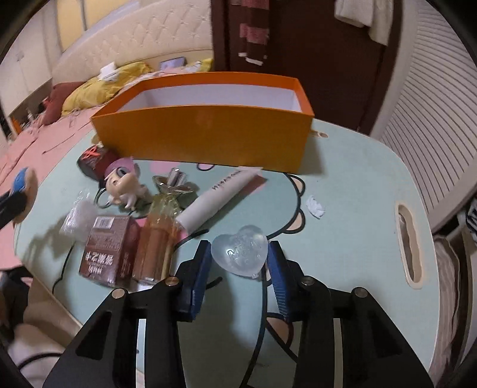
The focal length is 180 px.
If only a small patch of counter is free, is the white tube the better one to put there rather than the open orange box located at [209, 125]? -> yes
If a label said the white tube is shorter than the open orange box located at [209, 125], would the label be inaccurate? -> no
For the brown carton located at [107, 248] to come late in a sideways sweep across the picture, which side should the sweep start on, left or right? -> right
